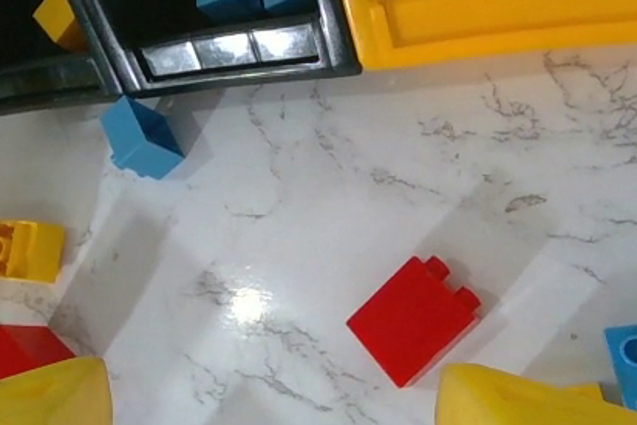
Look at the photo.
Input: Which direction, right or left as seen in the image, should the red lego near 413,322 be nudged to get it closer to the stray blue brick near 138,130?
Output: left
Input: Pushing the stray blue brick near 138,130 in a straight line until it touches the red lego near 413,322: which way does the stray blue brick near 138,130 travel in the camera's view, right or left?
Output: right
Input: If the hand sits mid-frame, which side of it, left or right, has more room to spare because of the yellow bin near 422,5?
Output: left
